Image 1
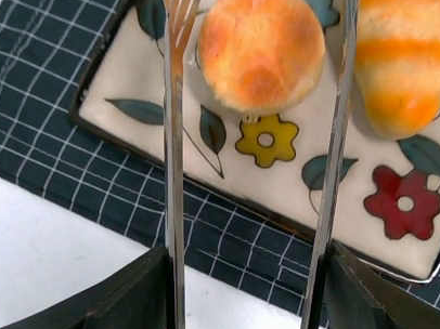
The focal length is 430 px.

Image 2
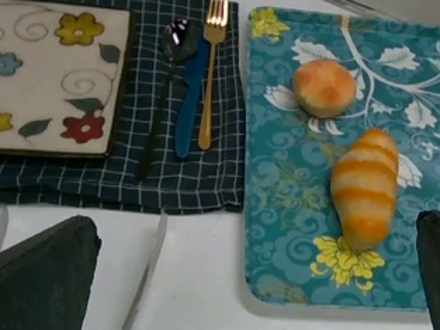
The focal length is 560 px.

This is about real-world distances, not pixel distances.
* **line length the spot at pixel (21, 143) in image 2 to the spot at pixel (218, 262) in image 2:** 19.9 centimetres
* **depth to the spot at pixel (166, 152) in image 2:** 52.0 centimetres
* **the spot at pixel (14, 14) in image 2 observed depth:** 60.6 centimetres
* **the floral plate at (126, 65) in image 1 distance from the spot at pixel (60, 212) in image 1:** 8.8 centimetres
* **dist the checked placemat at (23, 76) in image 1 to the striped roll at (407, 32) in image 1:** 21.0 centimetres
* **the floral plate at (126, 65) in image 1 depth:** 24.1 centimetres
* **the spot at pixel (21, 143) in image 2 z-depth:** 49.5 centimetres
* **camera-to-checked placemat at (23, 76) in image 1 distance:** 26.0 centimetres
